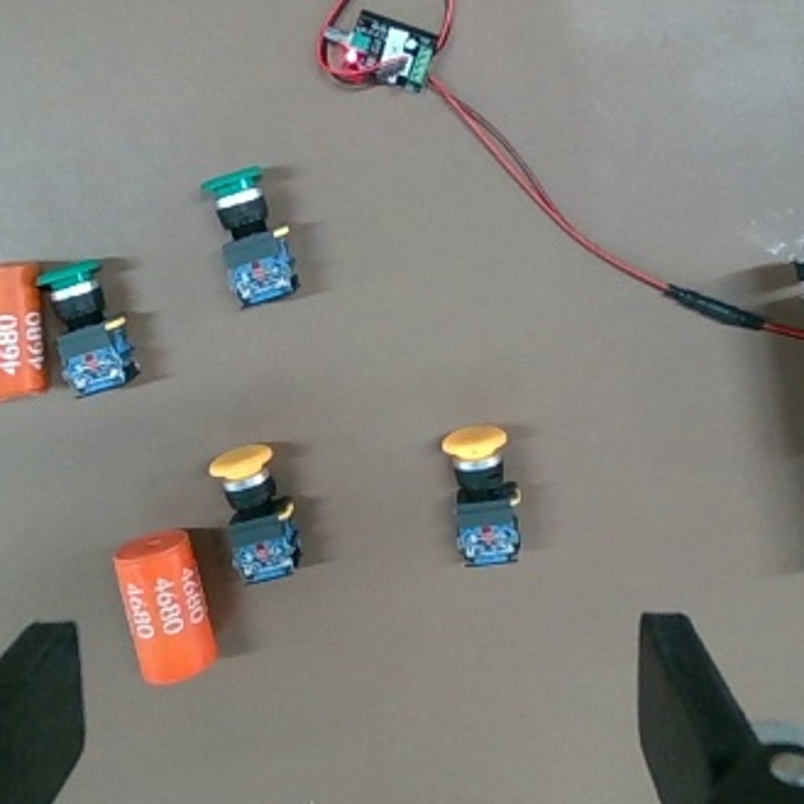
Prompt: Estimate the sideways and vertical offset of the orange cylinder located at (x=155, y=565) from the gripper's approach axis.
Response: 150 mm to the left, 140 mm down

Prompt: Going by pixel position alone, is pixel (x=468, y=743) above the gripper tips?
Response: no

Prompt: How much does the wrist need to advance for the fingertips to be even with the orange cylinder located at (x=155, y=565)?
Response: 383 mm

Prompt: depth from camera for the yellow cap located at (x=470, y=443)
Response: 554 mm

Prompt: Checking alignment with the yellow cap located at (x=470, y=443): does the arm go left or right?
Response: right

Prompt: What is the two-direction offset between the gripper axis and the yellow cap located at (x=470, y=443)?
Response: 36 mm to the right, 66 mm down

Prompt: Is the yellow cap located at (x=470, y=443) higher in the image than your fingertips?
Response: yes

